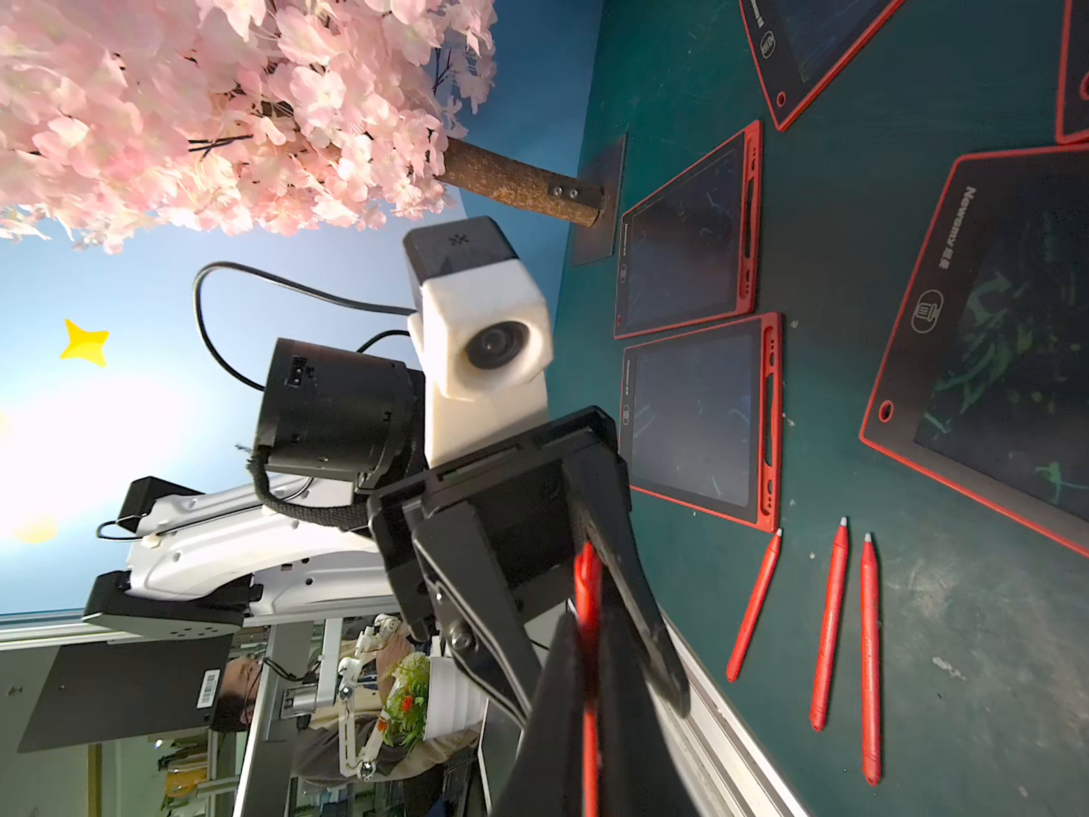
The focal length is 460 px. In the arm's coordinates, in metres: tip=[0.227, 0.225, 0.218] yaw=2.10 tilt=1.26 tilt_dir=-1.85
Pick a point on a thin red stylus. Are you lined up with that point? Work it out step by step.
Thin red stylus: at (872, 764)
Spot straight below the gripper: (1074, 595)
Error right in the image ≈ -0.099 m
Error up in the image ≈ -0.086 m
Image right, in the arm's axes = (cos(yaw), sin(yaw)) = (cos(2.10), sin(2.10)) = (-0.505, 0.863)
Image up, in the arm's axes = (-sin(yaw), cos(yaw)) = (-0.863, -0.505)
Move = error right × image right + error up × image up = -0.099 × (-0.505, 0.863) + (-0.086) × (-0.863, -0.505) = (0.124, -0.042) m
Target = tip + move = (0.227, 0.225) + (0.124, -0.042) = (0.351, 0.183) m
Length of the move = √(0.124² + (-0.042)²) = 0.131 m
Lined up (within 0.02 m)? 0.131 ≥ 0.02, so no
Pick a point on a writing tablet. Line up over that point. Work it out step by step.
Writing tablet: at (1053, 395)
Spot straight below the gripper: (1074, 595)
Error right in the image ≈ 0.011 m (measured parallel to the ground, though from here the point appears left of the landing spot)
Error up in the image ≈ 0.072 m
Image right, in the arm's axes = (cos(yaw), sin(yaw)) = (cos(2.10), sin(2.10)) = (-0.505, 0.863)
Image up, in the arm's axes = (-sin(yaw), cos(yaw)) = (-0.863, -0.505)
Move = error right × image right + error up × image up = 0.011 × (-0.505, 0.863) + 0.072 × (-0.863, -0.505) = (-0.068, -0.027) m
Target = tip + move = (0.227, 0.225) + (-0.068, -0.027) = (0.159, 0.198) m
Length of the move = √((-0.068)² + (-0.027)²) = 0.073 m
Lined up before the move (within 0.02 m)? 0.073 ≥ 0.02, so no
